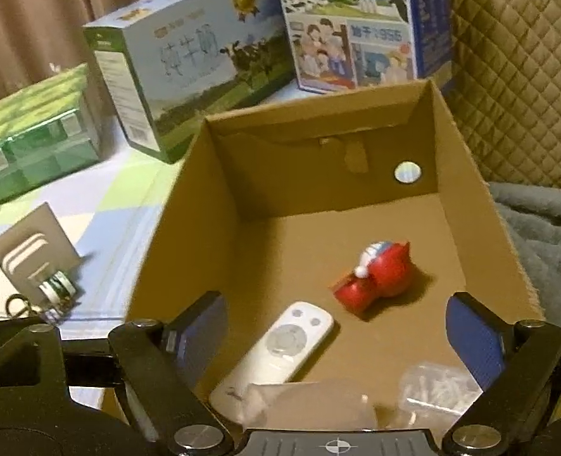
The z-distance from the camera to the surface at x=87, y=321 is 44.6 cm.
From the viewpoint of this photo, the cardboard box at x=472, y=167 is 28.1 cm away.
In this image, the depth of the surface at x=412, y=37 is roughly 51.3 cm.
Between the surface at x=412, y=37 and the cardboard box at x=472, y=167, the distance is 30.0 cm.
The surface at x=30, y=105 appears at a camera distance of 69.9 cm.
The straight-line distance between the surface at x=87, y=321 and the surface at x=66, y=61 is 149.2 cm.
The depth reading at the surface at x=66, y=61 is 159.7 cm.
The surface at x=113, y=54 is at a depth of 55.5 cm.
